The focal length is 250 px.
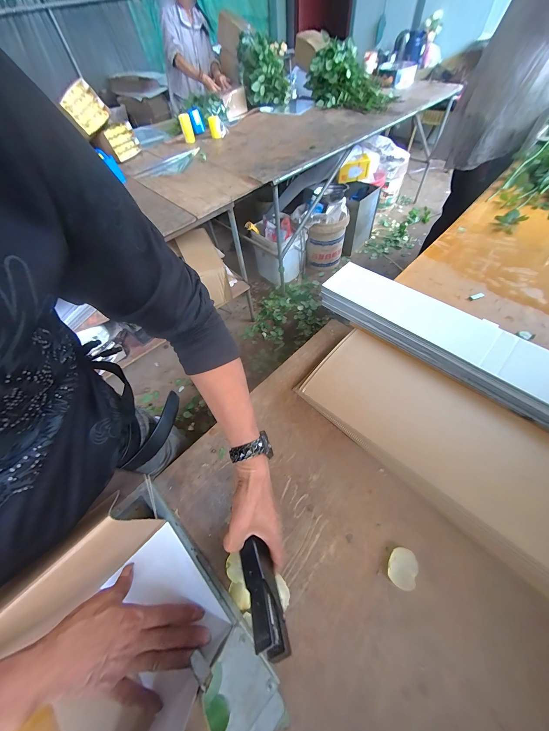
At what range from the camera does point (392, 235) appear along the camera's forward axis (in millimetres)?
1998

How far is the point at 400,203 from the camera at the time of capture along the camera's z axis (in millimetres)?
2208

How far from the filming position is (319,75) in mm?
1499

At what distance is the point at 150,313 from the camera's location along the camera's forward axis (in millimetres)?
264

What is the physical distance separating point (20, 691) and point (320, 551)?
359mm

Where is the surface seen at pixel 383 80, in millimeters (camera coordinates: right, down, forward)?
(625, -1638, 1439)

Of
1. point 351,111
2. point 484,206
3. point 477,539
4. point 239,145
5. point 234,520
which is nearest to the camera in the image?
point 234,520

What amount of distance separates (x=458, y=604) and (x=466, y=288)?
0.699 m

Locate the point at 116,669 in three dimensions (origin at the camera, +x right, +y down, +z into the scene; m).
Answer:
(-0.184, 0.355, 0.292)

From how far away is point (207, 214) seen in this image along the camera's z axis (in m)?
0.970

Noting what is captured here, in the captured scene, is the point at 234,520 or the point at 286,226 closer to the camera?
the point at 234,520

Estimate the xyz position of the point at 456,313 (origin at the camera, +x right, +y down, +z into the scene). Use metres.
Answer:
(0.405, -0.116, 0.559)

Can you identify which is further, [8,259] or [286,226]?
[286,226]

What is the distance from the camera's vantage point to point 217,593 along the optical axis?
36.1 centimetres

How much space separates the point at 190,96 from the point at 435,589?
2441 millimetres

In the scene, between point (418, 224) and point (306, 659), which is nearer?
point (306, 659)

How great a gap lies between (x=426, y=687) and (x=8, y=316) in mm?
579

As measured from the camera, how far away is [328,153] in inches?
47.77

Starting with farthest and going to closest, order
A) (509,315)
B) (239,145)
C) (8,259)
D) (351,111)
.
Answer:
(351,111), (239,145), (509,315), (8,259)

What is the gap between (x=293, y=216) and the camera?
162.5 centimetres

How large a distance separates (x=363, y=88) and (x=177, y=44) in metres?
1.113

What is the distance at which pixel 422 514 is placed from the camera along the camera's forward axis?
40.5 cm

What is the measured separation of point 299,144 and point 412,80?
1.117m
